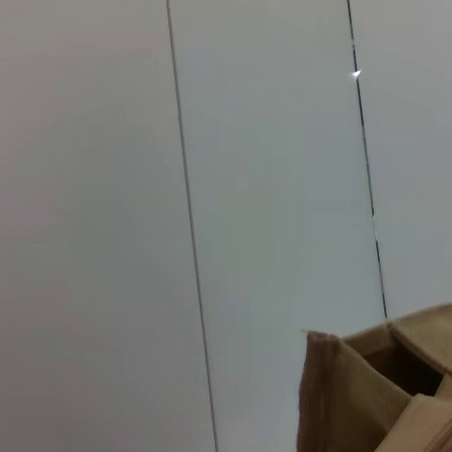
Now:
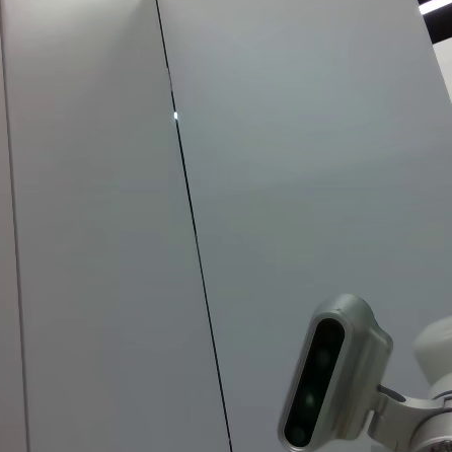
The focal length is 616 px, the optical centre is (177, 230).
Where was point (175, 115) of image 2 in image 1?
out of view
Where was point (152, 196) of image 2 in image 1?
out of view
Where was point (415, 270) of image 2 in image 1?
out of view
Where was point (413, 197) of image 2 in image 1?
out of view
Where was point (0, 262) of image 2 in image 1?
[160, 6]
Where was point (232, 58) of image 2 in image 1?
out of view
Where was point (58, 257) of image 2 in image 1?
[213, 5]
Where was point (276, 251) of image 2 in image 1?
[444, 2]
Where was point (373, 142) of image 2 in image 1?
out of view
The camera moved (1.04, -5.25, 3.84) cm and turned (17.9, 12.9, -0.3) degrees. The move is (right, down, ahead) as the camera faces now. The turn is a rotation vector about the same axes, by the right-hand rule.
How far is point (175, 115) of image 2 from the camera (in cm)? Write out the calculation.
Same point in image 1: out of view, so can't triangulate
Depth by eye ≈ 96.0 cm
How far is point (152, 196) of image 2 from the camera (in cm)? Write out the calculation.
Same point in image 1: out of view, so can't triangulate
Depth by eye ≈ 83.3 cm
